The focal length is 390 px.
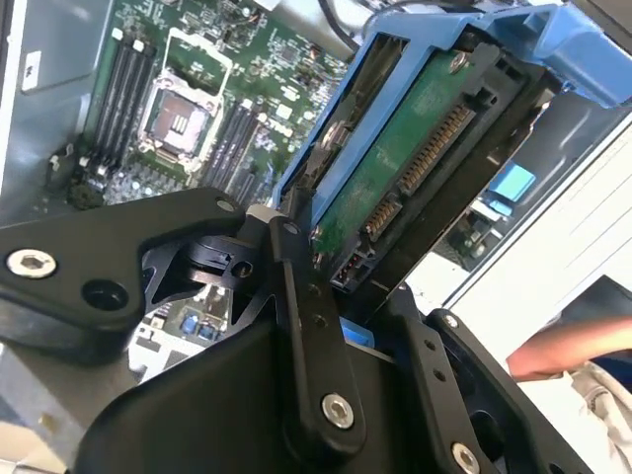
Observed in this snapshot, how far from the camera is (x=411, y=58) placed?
0.398 ft

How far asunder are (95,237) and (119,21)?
1.329 feet

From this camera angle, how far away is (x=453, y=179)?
10.0cm

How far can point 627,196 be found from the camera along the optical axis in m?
0.509

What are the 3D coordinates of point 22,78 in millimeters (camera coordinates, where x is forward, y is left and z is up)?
(294, 222, 119)

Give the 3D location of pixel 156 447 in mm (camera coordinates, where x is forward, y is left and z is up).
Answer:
(55, 22, -30)

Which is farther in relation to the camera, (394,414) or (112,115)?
(112,115)

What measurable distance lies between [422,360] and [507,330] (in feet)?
2.092

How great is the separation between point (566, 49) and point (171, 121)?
42.4 centimetres

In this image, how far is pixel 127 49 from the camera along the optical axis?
0.397 meters

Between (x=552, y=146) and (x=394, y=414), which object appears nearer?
(x=394, y=414)

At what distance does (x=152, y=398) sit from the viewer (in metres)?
0.061

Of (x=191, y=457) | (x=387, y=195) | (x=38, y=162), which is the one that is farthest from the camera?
(x=38, y=162)

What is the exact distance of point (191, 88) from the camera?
414 millimetres

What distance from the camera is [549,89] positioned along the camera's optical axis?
0.289 feet

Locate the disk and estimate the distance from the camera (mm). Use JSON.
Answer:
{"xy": [410, 148], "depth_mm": 106}

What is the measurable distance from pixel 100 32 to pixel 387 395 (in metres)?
0.438

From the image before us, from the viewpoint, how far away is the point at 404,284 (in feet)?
0.424
